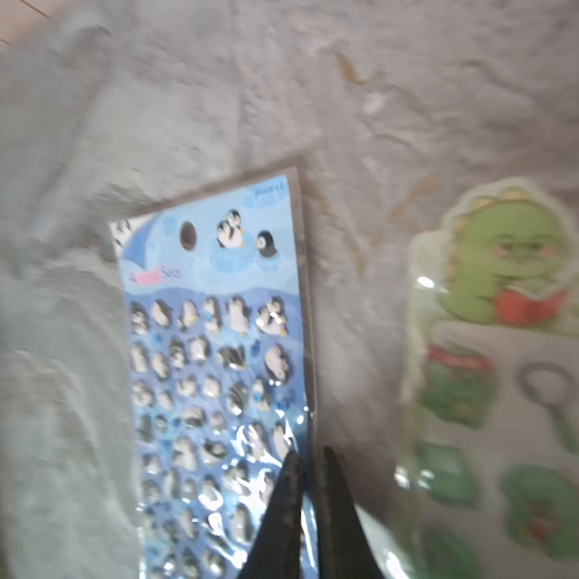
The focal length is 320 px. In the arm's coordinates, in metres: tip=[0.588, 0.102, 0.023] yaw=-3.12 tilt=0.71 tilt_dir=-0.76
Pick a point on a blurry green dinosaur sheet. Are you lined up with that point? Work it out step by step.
Blurry green dinosaur sheet: pixel (571, 401)
Where the gripper would land if lowered straight down: (318, 471)
Offset right in the picture: about 0.059 m
Offset up in the picture: about 0.029 m
Picture right, in the arm's axes = (cos(yaw), sin(yaw)) = (cos(-3.12), sin(-3.12)) = (-1.000, -0.022)
Picture up, in the arm's axes = (-sin(yaw), cos(yaw)) = (0.022, -1.000)
Move = offset right * picture right + offset up * picture up = 0.059 * (-1.000, -0.022) + 0.029 * (0.022, -1.000) = (-0.058, -0.030) m
Target = tip + move = (0.588, 0.102) + (-0.058, -0.030) = (0.530, 0.072) m
Length of the move = sqrt((-0.058)^2 + (-0.030)^2) = 0.065 m
Lined up (within 0.02 m)? 0.065 >= 0.02, so no
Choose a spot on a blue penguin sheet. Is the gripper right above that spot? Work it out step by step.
Blue penguin sheet: pixel (214, 380)
Where the gripper would land if lowered straight down: (318, 471)
Offset right in the picture: about -0.043 m
Offset up in the picture: about 0.019 m
Picture right, in the arm's axes = (cos(yaw), sin(yaw)) = (cos(-3.12), sin(-3.12)) = (-1.000, -0.022)
Picture up, in the arm's axes = (-sin(yaw), cos(yaw)) = (0.022, -1.000)
Move = offset right * picture right + offset up * picture up = -0.043 * (-1.000, -0.022) + 0.019 * (0.022, -1.000) = (0.043, -0.018) m
Target = tip + move = (0.588, 0.102) + (0.043, -0.018) = (0.631, 0.084) m
Length of the move = sqrt(0.043^2 + (-0.018)^2) = 0.047 m
Lined up (within 0.02 m)? 0.047 >= 0.02, so no
